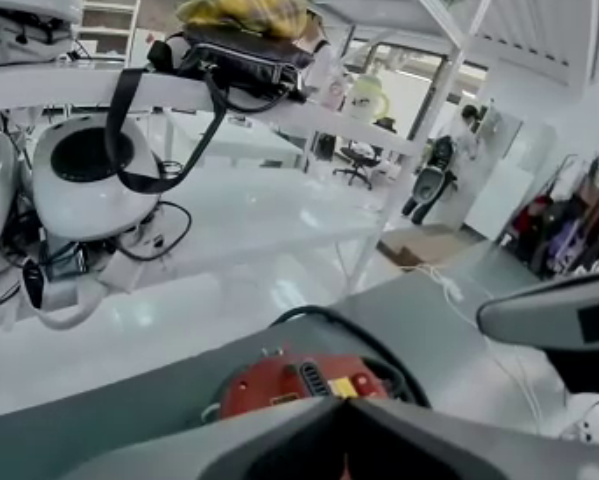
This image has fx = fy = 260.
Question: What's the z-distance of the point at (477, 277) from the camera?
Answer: 177.1 centimetres

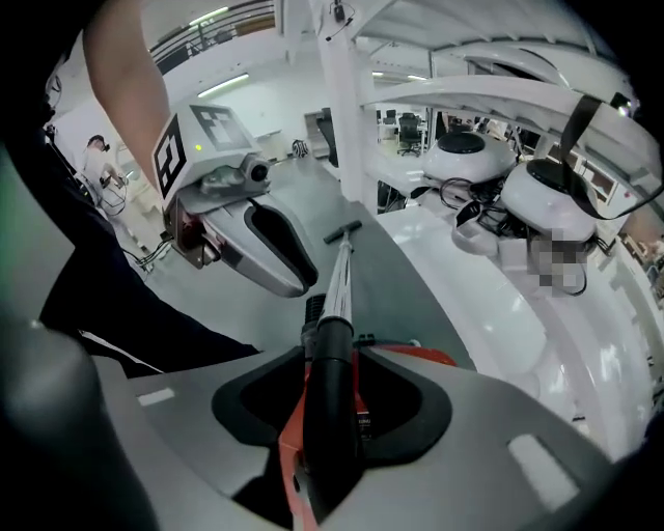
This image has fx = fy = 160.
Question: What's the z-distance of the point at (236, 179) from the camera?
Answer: 11.2 centimetres

